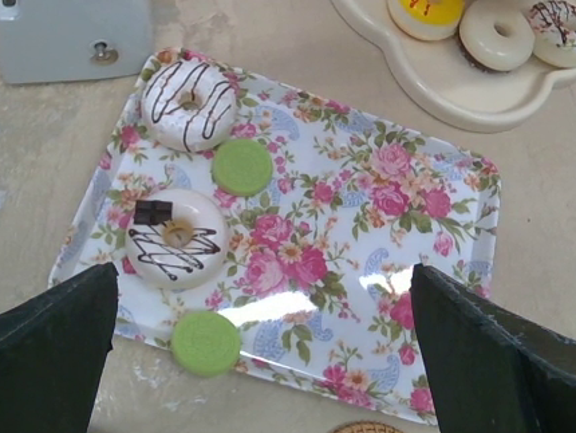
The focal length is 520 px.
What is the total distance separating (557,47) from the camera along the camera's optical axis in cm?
45.6

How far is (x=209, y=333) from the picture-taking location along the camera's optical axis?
33.8 cm

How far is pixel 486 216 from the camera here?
0.41m

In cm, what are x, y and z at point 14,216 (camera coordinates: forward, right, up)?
(35.1, -18.4, 0.0)

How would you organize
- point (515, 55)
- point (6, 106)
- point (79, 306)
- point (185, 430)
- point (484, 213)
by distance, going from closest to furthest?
point (79, 306)
point (185, 430)
point (6, 106)
point (484, 213)
point (515, 55)

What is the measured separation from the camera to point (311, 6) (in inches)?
17.89

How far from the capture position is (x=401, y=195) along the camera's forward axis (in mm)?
413

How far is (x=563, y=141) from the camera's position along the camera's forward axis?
46.7 cm

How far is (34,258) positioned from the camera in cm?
34.6

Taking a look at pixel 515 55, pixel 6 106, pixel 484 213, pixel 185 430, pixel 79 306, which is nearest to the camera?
pixel 79 306

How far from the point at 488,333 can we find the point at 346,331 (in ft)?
0.93

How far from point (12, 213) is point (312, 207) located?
0.21 m

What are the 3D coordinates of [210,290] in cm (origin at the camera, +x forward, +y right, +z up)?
(36.1, -5.3, -5.0)

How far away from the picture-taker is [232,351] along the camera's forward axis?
336 millimetres

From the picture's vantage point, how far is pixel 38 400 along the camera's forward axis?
10.1 centimetres

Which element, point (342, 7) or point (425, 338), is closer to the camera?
point (425, 338)

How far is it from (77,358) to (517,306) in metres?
0.37

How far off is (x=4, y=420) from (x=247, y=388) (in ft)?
0.90

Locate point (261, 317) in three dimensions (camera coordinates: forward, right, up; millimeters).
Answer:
(363, -18, -69)

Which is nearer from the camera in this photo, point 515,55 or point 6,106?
point 6,106

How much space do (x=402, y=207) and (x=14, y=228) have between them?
0.28 meters

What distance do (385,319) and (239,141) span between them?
0.17m

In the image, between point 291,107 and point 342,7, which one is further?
point 342,7
